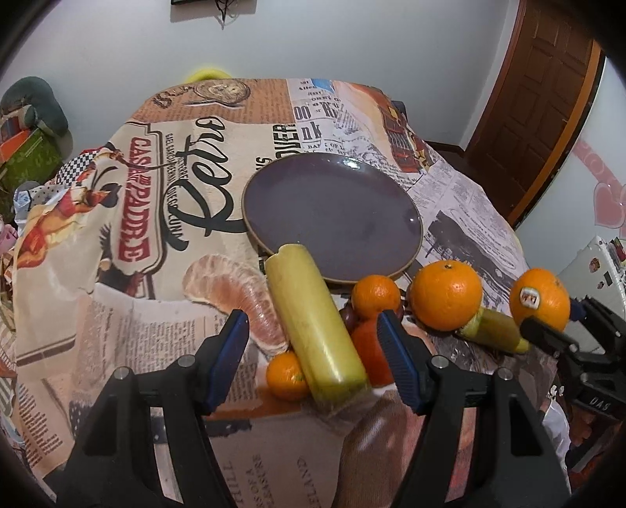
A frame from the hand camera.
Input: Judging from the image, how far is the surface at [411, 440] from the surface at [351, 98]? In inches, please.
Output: 23.2 inches
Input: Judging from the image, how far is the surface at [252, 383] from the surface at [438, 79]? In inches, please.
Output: 76.7 inches
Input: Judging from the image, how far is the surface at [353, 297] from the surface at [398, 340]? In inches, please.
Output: 3.5 inches
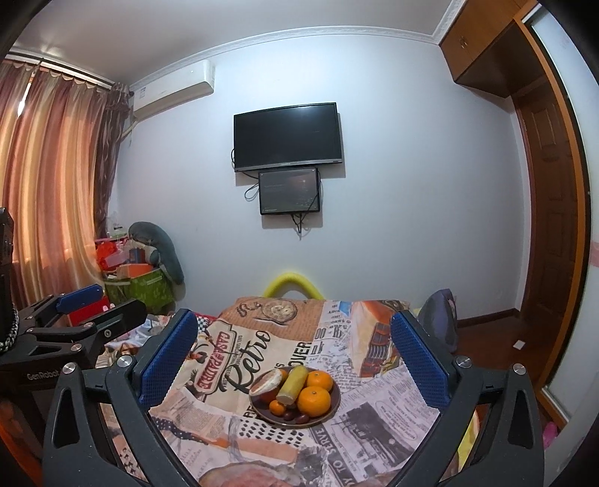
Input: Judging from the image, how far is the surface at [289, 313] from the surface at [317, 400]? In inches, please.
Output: 18.2 inches
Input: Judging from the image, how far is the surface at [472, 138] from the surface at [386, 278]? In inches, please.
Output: 51.9 inches
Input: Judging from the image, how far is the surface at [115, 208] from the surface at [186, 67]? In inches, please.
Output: 57.5 inches
